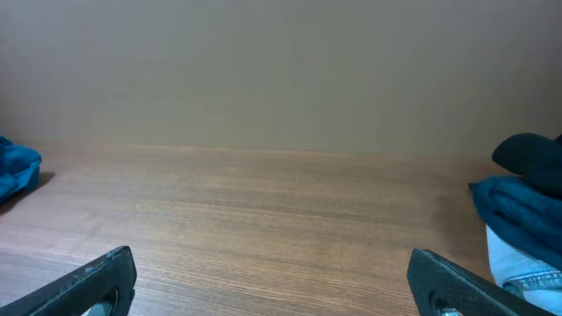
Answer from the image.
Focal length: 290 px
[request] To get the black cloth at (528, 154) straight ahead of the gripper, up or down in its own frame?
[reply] In the gripper frame, the vertical direction toward the black cloth at (528, 154) is down.
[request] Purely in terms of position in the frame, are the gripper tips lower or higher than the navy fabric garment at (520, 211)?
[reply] In the frame, the gripper tips appear lower than the navy fabric garment at (520, 211).
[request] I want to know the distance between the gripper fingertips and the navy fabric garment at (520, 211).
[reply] 31.5 centimeters.
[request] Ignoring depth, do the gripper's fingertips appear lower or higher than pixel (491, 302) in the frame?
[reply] In the frame, the gripper's fingertips appear higher than pixel (491, 302).
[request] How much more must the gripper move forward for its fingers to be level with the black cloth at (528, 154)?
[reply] Still 23.4 centimeters.
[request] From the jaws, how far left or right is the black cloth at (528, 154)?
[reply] 29.2 centimeters to the right.
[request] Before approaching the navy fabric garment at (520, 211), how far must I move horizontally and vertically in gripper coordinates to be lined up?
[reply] Go 24.6 centimeters to the right and 9.9 centimeters down.
